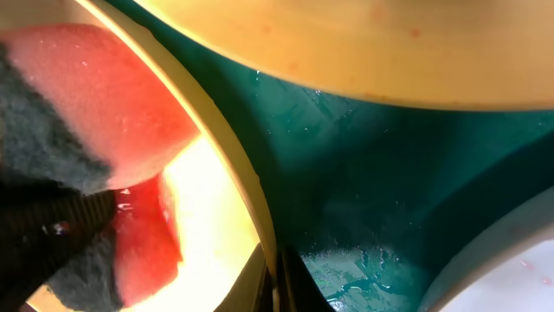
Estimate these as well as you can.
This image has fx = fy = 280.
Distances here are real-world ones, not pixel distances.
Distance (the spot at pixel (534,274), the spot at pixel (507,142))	3 centimeters
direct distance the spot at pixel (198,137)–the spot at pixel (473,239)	9 centimeters
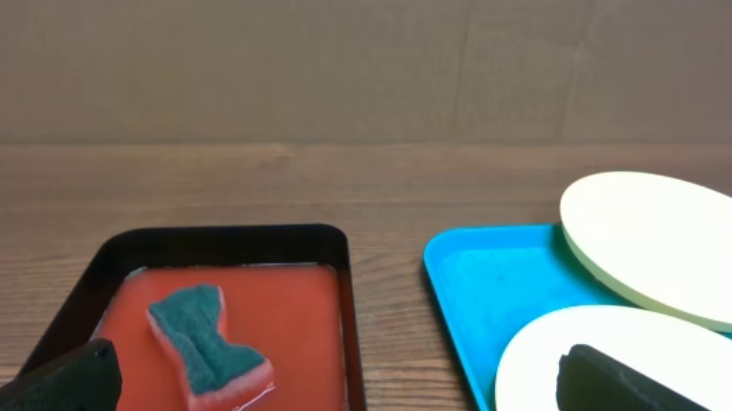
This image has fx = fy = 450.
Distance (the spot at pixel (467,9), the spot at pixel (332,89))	19 centimeters
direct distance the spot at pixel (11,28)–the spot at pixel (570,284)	69 centimeters
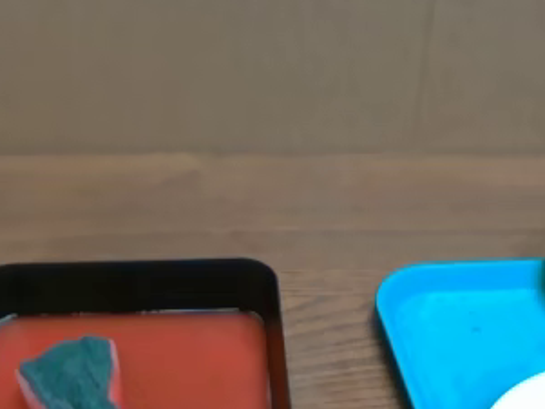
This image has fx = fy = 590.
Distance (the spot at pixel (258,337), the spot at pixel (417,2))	38 centimeters
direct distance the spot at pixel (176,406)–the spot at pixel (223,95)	37 centimeters
